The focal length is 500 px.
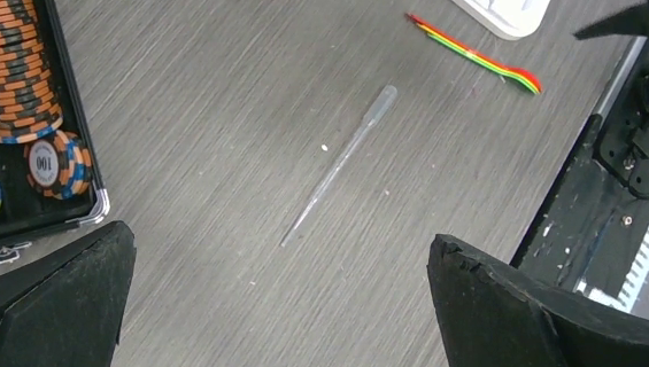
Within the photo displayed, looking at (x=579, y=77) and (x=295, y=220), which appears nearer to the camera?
(x=295, y=220)

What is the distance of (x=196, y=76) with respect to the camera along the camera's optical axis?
0.349m

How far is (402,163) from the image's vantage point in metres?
0.406

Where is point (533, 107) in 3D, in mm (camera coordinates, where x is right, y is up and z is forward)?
(189, 70, 464)

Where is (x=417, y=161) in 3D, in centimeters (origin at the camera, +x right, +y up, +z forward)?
(7.5, 1.8, 41.2)

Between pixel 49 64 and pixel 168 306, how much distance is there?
0.171 meters

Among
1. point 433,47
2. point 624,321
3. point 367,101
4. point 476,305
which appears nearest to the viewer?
point 624,321

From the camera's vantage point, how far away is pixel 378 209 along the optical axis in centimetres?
39.4

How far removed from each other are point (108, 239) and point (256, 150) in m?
0.239

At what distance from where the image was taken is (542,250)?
1.476ft

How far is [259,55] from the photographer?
0.369 m

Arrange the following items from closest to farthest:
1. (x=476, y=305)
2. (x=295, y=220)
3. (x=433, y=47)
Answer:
(x=476, y=305) < (x=295, y=220) < (x=433, y=47)

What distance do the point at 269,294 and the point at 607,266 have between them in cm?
32.2

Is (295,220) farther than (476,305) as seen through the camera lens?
Yes

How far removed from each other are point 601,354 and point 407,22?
0.386 m

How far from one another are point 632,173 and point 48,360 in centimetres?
52.5

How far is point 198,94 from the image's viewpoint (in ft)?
1.143

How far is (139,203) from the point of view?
1.070 feet

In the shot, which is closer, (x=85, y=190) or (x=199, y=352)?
(x=85, y=190)

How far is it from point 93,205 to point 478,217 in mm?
303

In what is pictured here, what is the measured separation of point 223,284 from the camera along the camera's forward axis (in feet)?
1.120

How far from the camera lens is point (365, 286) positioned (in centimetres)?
38.3

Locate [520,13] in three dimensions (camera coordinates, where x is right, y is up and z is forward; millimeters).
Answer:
(175, 153, 455)
